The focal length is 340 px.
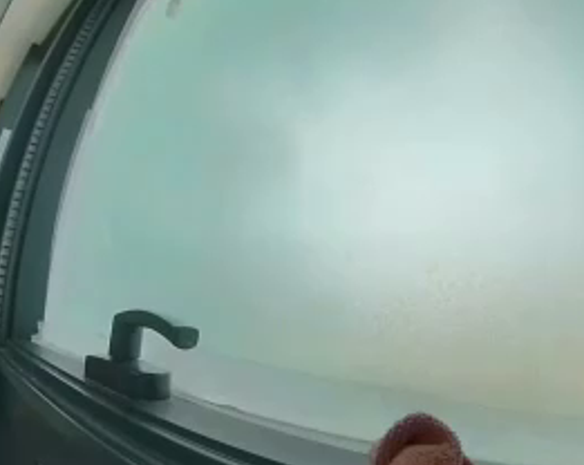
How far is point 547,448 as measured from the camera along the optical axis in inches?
4.12

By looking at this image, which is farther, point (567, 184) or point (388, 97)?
point (388, 97)

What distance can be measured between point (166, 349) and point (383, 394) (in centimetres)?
20.1

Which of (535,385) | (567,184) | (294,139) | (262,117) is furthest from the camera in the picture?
(262,117)

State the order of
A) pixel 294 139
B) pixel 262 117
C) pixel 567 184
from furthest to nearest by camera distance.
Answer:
pixel 262 117
pixel 294 139
pixel 567 184

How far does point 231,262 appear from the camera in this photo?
0.267 meters

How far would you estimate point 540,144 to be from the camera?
15.7 centimetres

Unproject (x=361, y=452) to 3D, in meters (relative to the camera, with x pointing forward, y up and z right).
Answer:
(0.148, -0.112, 0.030)

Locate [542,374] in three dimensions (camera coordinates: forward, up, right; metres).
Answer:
(0.120, -0.064, 0.117)

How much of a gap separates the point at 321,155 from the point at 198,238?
0.416ft

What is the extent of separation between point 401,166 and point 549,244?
10.0 centimetres

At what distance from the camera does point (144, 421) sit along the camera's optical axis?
0.651 ft

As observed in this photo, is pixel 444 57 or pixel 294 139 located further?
pixel 294 139

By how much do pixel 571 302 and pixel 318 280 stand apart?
0.484 feet

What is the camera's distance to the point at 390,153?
0.212 metres

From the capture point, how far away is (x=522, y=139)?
0.538ft

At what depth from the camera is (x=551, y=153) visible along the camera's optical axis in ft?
0.497

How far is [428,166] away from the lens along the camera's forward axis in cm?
19.4

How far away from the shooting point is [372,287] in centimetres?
19.1

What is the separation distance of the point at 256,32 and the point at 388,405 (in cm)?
37.3

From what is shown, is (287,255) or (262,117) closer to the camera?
(287,255)

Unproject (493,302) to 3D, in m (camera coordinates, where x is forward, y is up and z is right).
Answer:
(0.146, -0.032, 0.100)

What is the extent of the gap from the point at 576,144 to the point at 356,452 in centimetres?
20.8
